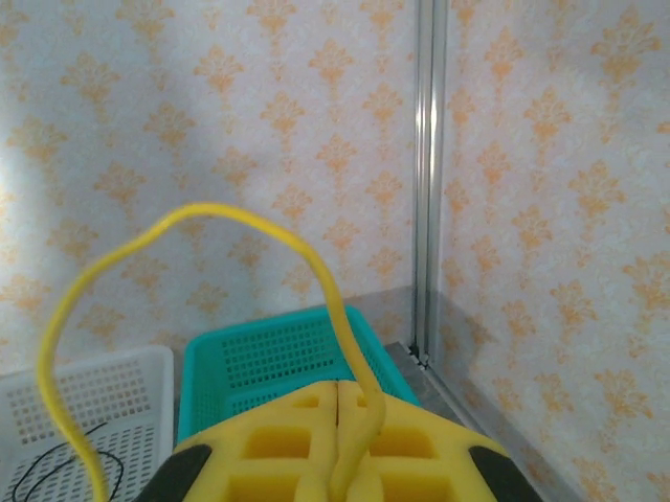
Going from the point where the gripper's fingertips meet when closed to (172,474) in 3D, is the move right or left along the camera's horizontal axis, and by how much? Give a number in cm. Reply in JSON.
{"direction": "left", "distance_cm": 2.4}

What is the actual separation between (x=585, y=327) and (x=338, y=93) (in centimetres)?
40.7

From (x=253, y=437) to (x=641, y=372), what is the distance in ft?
1.36

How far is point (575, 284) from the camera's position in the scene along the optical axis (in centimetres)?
41.3

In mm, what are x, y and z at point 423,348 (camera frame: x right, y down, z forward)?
(151, 181, 731)

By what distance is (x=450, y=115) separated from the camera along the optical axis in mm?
559

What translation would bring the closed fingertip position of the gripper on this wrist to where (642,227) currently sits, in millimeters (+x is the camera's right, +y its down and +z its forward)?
(252, -52, 244)

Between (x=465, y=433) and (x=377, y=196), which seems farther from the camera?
(x=377, y=196)

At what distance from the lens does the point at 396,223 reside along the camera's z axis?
2.151 ft

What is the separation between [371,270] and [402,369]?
17.0 centimetres

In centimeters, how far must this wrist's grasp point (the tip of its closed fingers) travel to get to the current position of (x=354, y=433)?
2.7

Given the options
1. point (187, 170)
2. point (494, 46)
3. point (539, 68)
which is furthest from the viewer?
point (187, 170)

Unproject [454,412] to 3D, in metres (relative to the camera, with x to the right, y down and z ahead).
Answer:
(0.166, 0.237, 0.586)

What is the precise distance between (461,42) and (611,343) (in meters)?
0.39

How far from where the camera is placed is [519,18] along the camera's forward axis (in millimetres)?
417

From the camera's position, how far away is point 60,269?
0.52 m

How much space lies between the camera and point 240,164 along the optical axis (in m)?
0.55

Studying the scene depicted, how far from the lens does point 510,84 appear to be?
1.462ft

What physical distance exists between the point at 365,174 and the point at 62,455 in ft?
1.87

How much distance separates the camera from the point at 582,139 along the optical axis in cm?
37.5

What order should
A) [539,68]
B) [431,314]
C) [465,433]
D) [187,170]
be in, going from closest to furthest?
[465,433] < [539,68] < [187,170] < [431,314]

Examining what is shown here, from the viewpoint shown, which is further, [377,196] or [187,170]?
[377,196]

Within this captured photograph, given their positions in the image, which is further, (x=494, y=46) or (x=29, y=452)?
(x=29, y=452)

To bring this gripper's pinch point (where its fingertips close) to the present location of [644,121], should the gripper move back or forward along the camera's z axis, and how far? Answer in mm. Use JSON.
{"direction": "forward", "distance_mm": 227}

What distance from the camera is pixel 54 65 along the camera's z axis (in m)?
0.44

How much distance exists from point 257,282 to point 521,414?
0.41m

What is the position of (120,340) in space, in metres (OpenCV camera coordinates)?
(-0.312, 0.133, 0.582)
